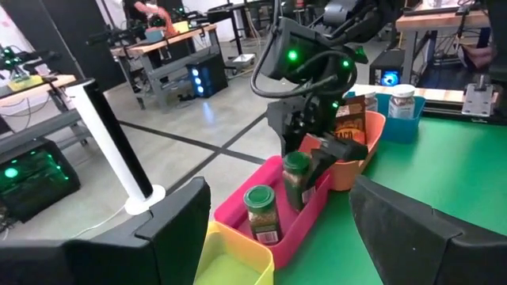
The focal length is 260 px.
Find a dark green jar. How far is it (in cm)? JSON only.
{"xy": [259, 199], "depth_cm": 36.0}
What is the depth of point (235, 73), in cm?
439.8
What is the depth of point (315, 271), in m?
0.368
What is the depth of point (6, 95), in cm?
206.0
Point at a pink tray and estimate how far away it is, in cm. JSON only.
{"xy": [296, 222], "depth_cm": 37.0}
